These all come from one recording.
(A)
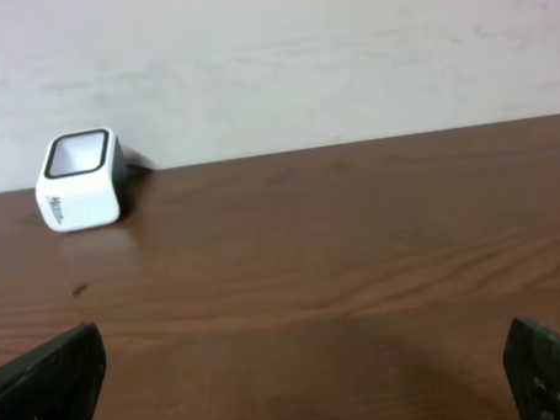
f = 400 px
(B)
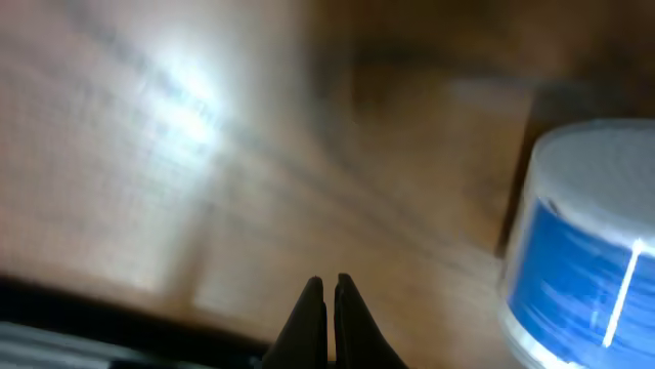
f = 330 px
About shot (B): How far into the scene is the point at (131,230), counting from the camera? 153 millimetres
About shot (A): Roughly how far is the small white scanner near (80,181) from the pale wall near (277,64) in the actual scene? 292 millimetres
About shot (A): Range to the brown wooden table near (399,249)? 377 millimetres
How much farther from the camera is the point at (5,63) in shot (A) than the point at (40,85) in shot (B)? 420 millimetres
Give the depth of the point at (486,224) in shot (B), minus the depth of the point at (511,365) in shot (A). 74 millimetres
